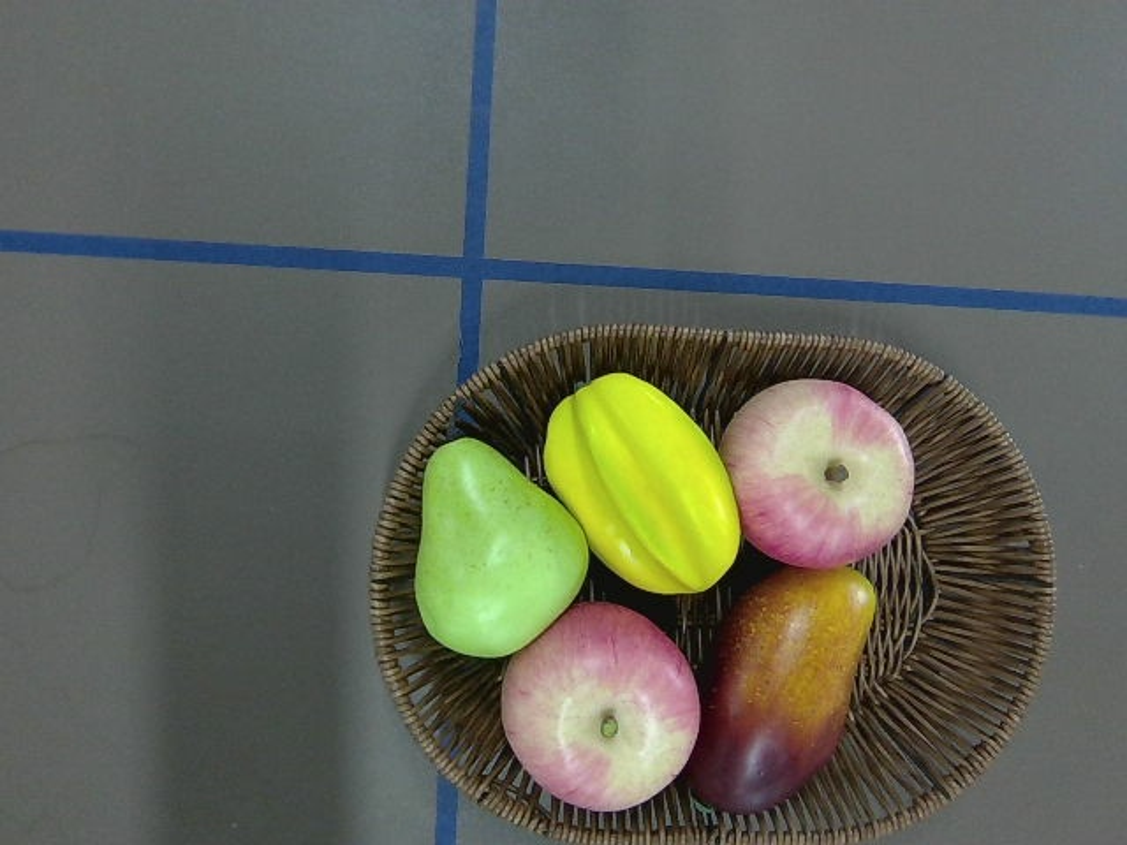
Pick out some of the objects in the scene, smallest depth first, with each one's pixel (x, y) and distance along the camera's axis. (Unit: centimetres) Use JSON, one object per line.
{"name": "pink apple", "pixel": [603, 710], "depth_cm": 32.0}
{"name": "green pear", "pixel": [499, 557], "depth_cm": 32.6}
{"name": "pink apple", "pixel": [821, 474], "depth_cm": 33.2}
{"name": "brown mango", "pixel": [777, 689], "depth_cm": 34.0}
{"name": "brown wicker basket", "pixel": [958, 646], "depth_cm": 39.7}

